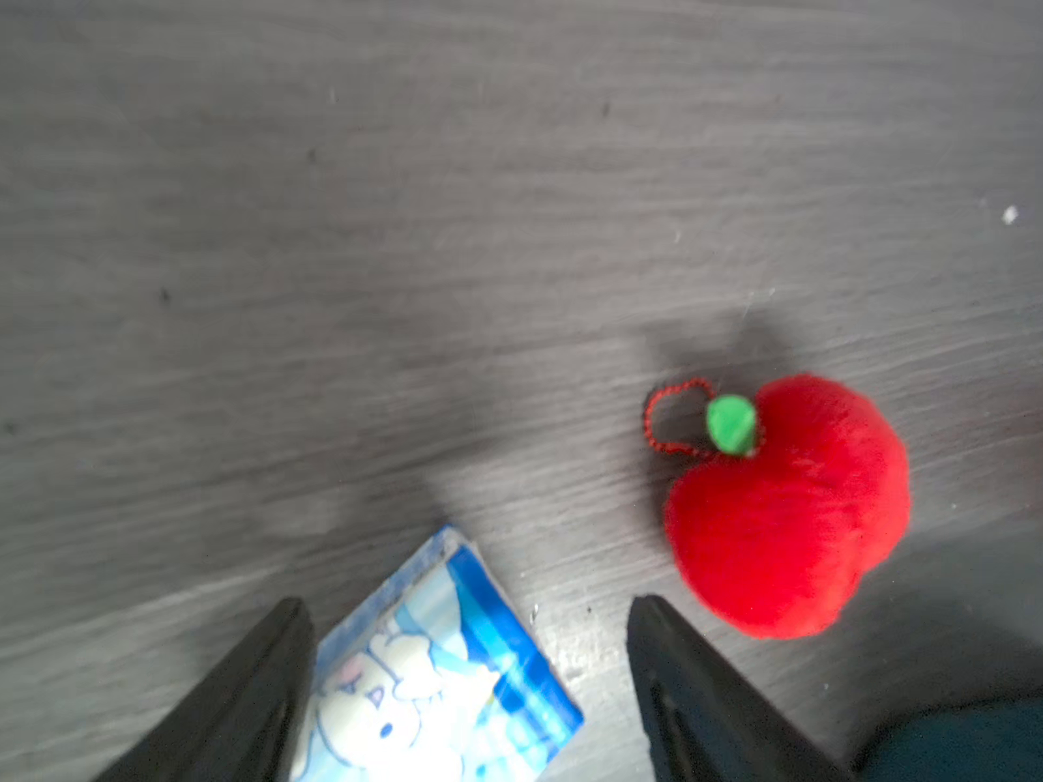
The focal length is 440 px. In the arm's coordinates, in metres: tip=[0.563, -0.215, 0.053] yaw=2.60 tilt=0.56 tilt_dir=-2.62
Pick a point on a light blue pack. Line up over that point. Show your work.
Light blue pack: at (434, 677)
Where the gripper would land: (459, 622)
Error right in the image ≈ -0.006 m
Error up in the image ≈ -0.009 m
Image right, in the arm's axes = (cos(yaw), sin(yaw)) = (cos(2.60), sin(2.60)) = (-0.857, 0.516)
Image up, in the arm's axes = (-sin(yaw), cos(yaw)) = (-0.516, -0.857)
Move = error right × image right + error up × image up = -0.006 × (-0.857, 0.516) + (-0.009) × (-0.516, -0.857) = (0.010, 0.005) m
Target = tip + move = (0.563, -0.215) + (0.010, 0.005) = (0.573, -0.210) m
Distance to move = √(0.010² + 0.005²) = 0.011 m
Lined up already (within 0.02 m)? 0.011 < 0.02, so yes
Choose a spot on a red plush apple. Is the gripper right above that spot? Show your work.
Red plush apple: at (787, 507)
Where the gripper would land: (459, 622)
Error right in the image ≈ 0.088 m
Error up in the image ≈ 0.018 m
Image right, in the arm's axes = (cos(yaw), sin(yaw)) = (cos(2.60), sin(2.60)) = (-0.857, 0.516)
Image up, in the arm's axes = (-sin(yaw), cos(yaw)) = (-0.516, -0.857)
Move = error right × image right + error up × image up = 0.088 × (-0.857, 0.516) + 0.018 × (-0.516, -0.857) = (-0.085, 0.030) m
Target = tip + move = (0.563, -0.215) + (-0.085, 0.030) = (0.478, -0.185) m
Distance to move = √((-0.085)² + 0.030²) = 0.090 m
Lined up (within 0.02 m)? 0.090 ≥ 0.02, so no
